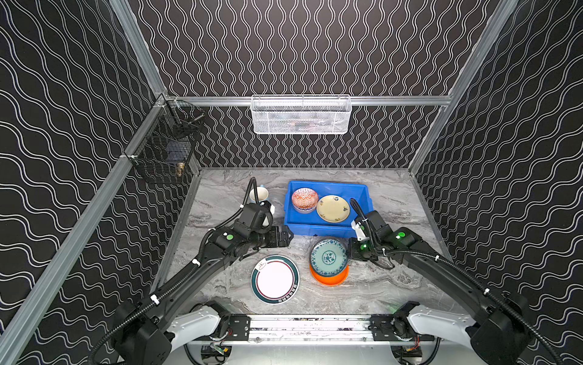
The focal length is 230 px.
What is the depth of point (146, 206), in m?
0.85
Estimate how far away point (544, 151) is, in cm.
103.6
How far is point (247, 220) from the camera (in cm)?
58.8
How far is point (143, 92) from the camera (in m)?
0.83
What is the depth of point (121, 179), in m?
0.68
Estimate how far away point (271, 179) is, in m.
1.18
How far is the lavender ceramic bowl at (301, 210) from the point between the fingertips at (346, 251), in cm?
26.4
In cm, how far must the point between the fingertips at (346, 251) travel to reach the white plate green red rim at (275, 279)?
28.4
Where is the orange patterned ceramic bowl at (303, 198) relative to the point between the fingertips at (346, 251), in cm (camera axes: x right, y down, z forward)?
-14.2, -18.3, 23.5
